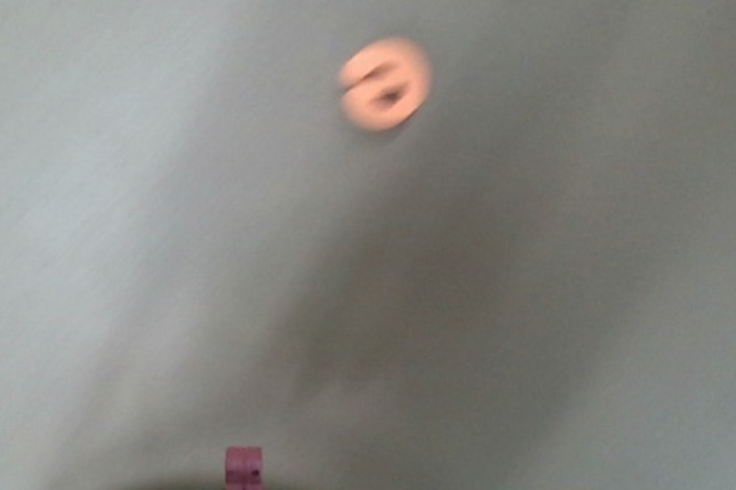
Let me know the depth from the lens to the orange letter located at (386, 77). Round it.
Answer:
9 inches
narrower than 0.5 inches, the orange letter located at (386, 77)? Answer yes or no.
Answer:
no
